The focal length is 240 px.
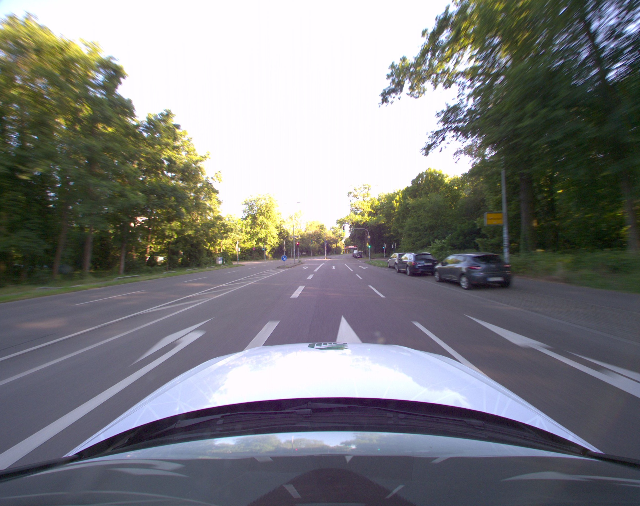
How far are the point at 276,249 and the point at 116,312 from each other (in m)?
57.6

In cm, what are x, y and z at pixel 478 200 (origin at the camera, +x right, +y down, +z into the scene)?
(2010, -659, 3119)

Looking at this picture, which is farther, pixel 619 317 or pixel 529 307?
pixel 529 307

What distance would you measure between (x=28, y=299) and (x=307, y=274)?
1296cm

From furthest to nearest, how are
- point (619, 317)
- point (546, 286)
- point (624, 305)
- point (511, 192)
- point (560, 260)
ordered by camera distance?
point (511, 192), point (560, 260), point (546, 286), point (624, 305), point (619, 317)

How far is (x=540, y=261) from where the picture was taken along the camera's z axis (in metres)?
12.1

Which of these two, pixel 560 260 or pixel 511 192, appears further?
pixel 511 192

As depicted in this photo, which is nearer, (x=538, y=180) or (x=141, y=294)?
(x=141, y=294)

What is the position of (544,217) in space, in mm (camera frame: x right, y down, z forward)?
(13434, -2029, 14632)

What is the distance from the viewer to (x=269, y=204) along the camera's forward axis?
52396 mm

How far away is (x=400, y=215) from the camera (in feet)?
139

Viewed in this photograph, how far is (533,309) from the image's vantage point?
624 cm

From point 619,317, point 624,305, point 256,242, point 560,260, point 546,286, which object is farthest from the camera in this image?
point 256,242

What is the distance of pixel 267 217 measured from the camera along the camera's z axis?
57290 millimetres

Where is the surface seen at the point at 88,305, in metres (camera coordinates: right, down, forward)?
(-7.49, 1.70, 7.60)

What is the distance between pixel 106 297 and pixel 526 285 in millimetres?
16302

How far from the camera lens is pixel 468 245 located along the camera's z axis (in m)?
20.1

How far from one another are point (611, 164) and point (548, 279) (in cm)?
471

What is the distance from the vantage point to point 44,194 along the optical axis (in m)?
16.8

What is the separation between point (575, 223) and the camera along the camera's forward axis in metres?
13.4

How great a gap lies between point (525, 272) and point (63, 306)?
19.1 metres

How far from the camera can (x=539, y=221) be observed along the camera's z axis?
16.1 meters

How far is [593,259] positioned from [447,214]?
20618 millimetres
